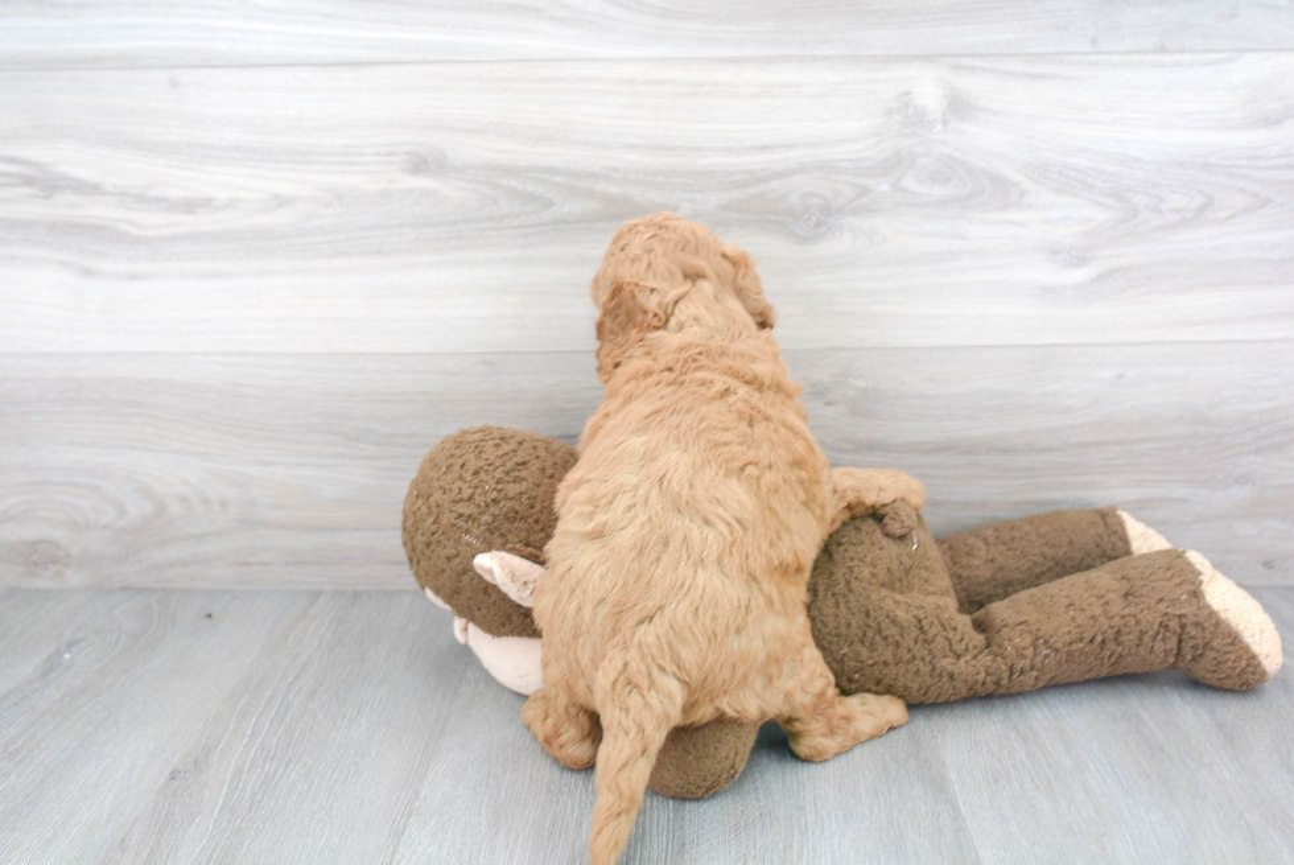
farther from camera (the brown plush toy at pixel (860, 598) vs the point at (128, 81)) ... the point at (128, 81)
closest between the point at (697, 408) and the point at (503, 15) ... the point at (697, 408)
distance from the brown plush toy at pixel (860, 598) to the point at (128, 81) ... 60.3 centimetres
